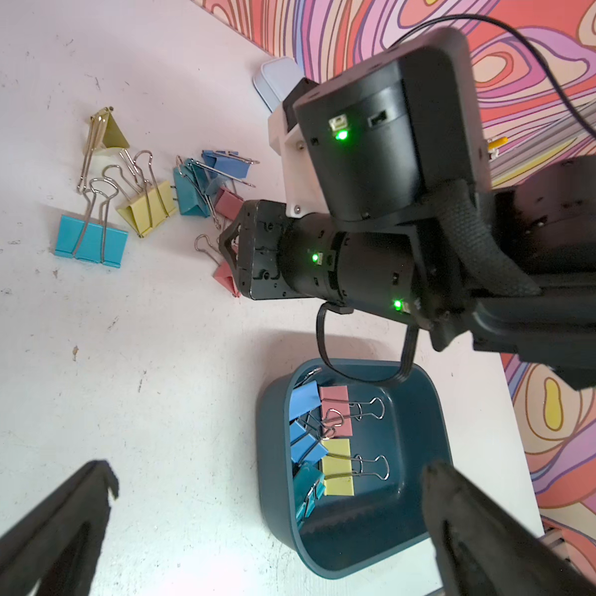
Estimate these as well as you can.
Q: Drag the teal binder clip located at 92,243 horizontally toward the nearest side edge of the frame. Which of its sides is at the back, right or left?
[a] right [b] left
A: a
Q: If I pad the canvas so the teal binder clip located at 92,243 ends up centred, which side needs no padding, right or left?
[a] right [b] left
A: a
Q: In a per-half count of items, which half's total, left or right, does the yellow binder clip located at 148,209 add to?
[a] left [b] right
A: a
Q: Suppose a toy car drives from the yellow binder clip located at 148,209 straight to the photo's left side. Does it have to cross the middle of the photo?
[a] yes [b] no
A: b
